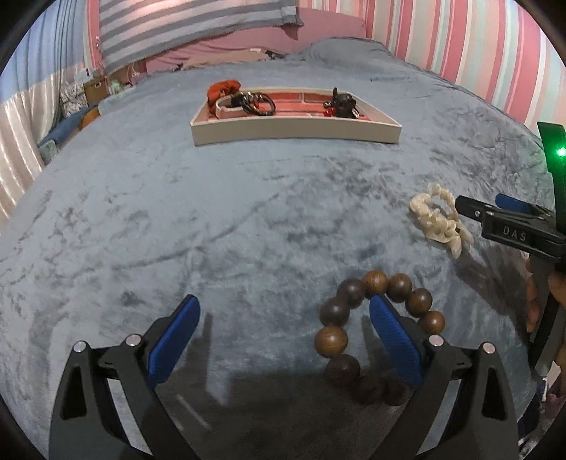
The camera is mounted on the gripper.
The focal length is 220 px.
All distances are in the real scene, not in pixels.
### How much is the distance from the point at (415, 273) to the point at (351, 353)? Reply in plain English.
They're about 87 millimeters apart.

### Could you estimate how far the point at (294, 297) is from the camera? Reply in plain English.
Looks like 142 millimeters.

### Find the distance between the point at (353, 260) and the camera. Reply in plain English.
It's about 164 millimeters away.

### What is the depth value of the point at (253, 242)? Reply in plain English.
About 171 millimeters.

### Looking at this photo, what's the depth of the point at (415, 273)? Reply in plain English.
I'd estimate 154 millimeters.

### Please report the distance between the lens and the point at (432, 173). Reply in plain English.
262 millimeters from the camera.

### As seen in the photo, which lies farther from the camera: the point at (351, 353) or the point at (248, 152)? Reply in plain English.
The point at (248, 152) is further.

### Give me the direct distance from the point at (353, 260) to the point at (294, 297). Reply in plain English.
Approximately 56 millimeters.

